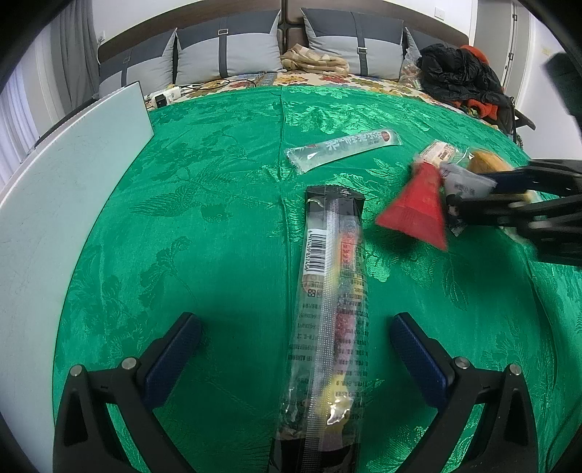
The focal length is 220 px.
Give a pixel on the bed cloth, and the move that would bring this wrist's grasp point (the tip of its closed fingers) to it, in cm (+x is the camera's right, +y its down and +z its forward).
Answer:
(218,237), offset (-5.0, -4.4, 1.6)

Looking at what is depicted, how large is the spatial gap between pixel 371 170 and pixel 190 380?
0.699 ft

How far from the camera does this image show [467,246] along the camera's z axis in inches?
5.53

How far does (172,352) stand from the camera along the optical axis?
0.076m

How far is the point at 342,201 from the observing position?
147 mm

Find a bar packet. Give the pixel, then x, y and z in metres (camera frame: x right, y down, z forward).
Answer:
(437,151), at (0.165, -0.113, 0.201)

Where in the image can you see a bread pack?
[487, 162]

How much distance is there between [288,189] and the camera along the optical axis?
0.174 m

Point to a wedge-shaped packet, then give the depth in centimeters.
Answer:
[415, 211], 11.9 centimeters

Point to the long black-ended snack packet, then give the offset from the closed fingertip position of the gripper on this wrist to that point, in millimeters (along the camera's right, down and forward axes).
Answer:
[329, 313], offset (17, -5, -29)

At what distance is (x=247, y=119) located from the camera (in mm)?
268

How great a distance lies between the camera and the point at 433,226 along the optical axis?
0.113 metres

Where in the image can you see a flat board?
(73, 189)

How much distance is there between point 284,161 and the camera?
0.198 metres

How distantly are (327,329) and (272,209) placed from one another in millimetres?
97

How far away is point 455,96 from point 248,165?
1.186 m

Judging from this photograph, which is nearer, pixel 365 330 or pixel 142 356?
pixel 142 356

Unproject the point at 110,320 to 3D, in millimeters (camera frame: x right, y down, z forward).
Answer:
(-122, 47, 108)

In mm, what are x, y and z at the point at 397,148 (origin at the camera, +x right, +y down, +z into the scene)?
(121, -118, 222)

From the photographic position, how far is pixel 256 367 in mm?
99

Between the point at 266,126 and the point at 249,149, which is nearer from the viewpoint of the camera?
the point at 249,149

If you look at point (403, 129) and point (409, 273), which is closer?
point (409, 273)

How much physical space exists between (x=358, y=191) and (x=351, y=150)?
0.059 m
